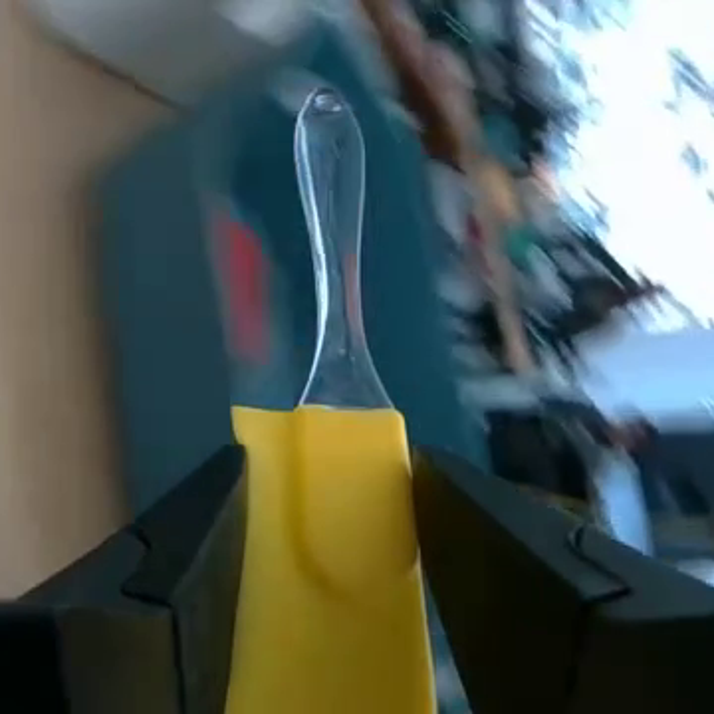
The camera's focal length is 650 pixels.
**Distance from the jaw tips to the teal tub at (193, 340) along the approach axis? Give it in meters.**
0.055

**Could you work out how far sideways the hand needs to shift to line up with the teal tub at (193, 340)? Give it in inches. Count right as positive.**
-1.1

